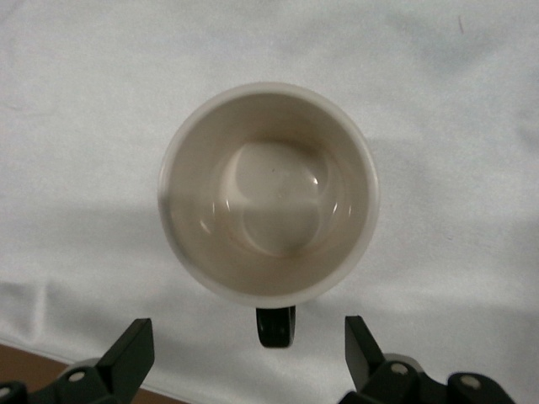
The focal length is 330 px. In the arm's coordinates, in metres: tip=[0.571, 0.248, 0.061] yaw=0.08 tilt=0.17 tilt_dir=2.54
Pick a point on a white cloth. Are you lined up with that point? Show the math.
White cloth: at (104, 77)
Spot straight below the gripper: (250, 321)
Gap right in the image ≈ -0.117 m
Gap up in the image ≈ 0.152 m
Image right, in the arm's axes = (cos(yaw), sin(yaw)) = (cos(0.08), sin(0.08)) = (0.997, 0.080)
Image up, in the arm's axes = (-sin(yaw), cos(yaw)) = (-0.080, 0.997)
Move = gap right × image right + gap up × image up = -0.117 × (0.997, 0.080) + 0.152 × (-0.080, 0.997) = (-0.129, 0.142) m
Goal = tip + move = (0.571, 0.248) + (-0.129, 0.142) = (0.442, 0.390) m
Distance to move = √((-0.129)² + 0.142²) = 0.192 m
Lined up (within 0.02 m)? 0.192 ≥ 0.02, so no
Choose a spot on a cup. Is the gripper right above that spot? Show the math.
Cup: at (270, 199)
Spot straight below the gripper: (250, 321)
Gap right in the image ≈ 0.004 m
Gap up in the image ≈ 0.062 m
Image right, in the arm's axes = (cos(yaw), sin(yaw)) = (cos(0.08), sin(0.08)) = (0.997, 0.080)
Image up, in the arm's axes = (-sin(yaw), cos(yaw)) = (-0.080, 0.997)
Move = gap right × image right + gap up × image up = 0.004 × (0.997, 0.080) + 0.062 × (-0.080, 0.997) = (-0.001, 0.062) m
Goal = tip + move = (0.571, 0.248) + (-0.001, 0.062) = (0.570, 0.310) m
Distance to move = √((-0.001)² + 0.062²) = 0.062 m
Lined up (within 0.02 m)? 0.062 ≥ 0.02, so no
